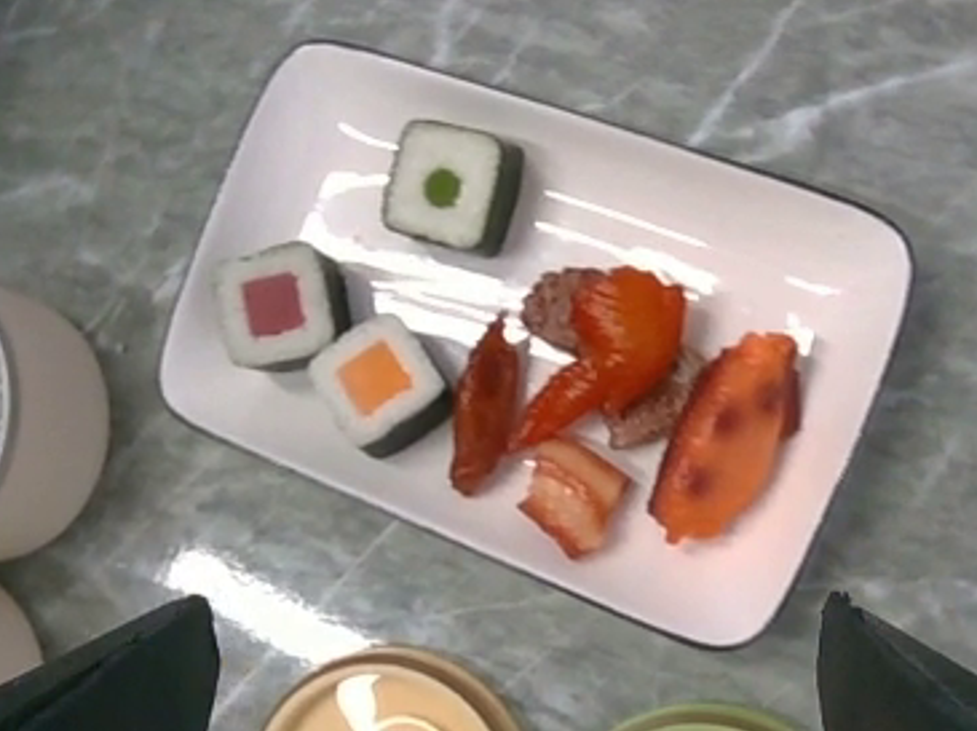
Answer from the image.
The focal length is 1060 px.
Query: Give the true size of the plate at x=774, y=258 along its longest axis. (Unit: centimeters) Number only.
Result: 24.9
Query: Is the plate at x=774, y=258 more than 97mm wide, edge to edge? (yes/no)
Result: Yes
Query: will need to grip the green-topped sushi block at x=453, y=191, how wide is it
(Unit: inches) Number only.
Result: 1.8
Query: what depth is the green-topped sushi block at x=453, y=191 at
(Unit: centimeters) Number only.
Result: 37.1
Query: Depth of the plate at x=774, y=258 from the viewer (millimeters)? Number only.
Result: 358
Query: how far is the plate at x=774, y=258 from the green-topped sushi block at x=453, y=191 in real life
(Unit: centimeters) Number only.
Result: 11.4
